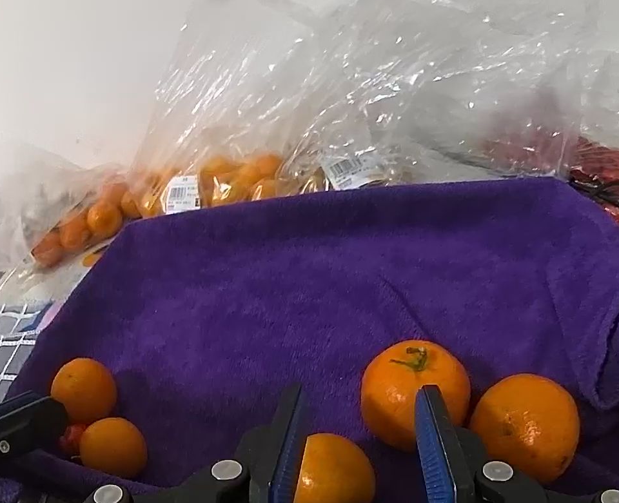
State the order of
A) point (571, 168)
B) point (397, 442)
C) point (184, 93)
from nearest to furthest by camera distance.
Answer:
point (397, 442) → point (571, 168) → point (184, 93)

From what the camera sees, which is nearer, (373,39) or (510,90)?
(510,90)

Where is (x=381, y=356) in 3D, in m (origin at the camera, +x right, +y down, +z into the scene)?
(0.027, 0.039, 0.145)

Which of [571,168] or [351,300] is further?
[571,168]

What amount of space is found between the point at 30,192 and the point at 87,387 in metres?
0.248

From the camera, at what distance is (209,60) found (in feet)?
1.044

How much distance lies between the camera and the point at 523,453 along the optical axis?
0.100m

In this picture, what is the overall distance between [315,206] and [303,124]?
102 millimetres

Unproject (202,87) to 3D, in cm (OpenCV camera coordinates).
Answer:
(-10.0, -15.0, 33.2)

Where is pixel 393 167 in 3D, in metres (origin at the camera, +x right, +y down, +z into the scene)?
(0.058, -0.060, 0.273)

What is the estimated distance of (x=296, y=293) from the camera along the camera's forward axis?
0.235 metres

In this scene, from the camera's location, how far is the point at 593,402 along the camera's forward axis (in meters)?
0.117

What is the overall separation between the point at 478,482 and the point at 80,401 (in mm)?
190

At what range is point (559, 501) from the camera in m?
0.058

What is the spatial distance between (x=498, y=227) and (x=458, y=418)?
5.78 inches

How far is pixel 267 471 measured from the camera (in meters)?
0.074

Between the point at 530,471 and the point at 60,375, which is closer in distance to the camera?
the point at 530,471

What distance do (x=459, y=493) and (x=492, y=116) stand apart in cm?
23.6

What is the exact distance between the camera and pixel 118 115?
43.2cm

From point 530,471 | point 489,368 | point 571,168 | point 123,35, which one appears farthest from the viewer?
point 123,35

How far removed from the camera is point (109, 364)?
222 millimetres

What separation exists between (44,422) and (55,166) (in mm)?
293

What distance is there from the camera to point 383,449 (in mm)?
143
